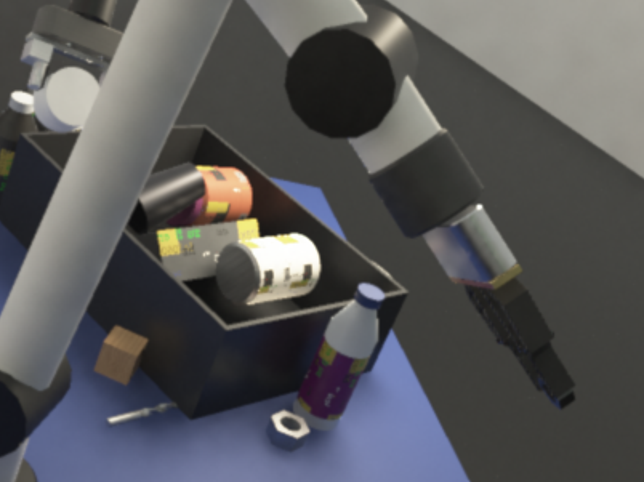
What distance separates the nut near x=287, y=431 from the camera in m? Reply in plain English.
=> It's 1.36 meters away.
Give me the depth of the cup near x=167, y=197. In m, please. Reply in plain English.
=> Its depth is about 1.48 meters.
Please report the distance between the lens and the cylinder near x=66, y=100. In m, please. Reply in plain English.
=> 1.18 meters from the camera.
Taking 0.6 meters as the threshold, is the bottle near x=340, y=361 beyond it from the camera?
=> yes
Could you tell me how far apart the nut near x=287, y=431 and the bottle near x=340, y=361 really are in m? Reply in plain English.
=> I get 0.09 meters.
